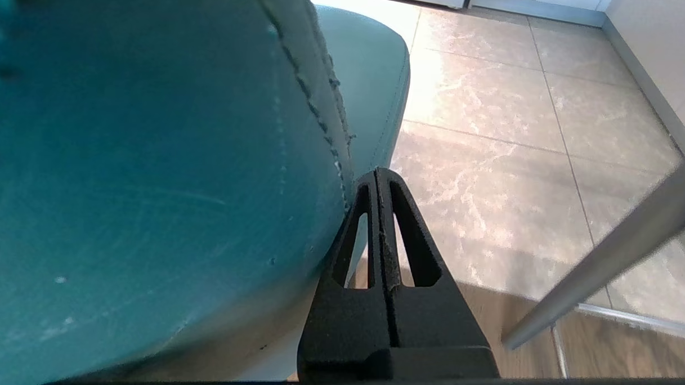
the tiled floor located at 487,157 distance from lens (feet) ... 4.0
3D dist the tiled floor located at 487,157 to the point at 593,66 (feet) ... 3.4
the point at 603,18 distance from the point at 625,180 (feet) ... 4.0
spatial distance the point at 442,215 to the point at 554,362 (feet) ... 1.4
